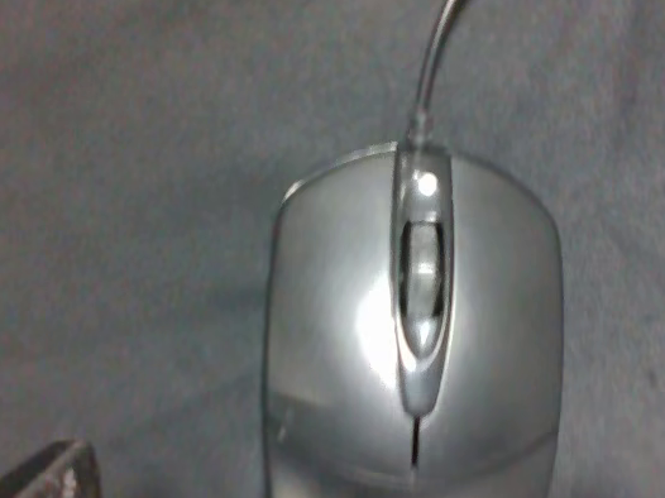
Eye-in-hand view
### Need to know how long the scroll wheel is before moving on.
roughly 2.5 cm

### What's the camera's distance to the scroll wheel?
roughly 14.0 cm

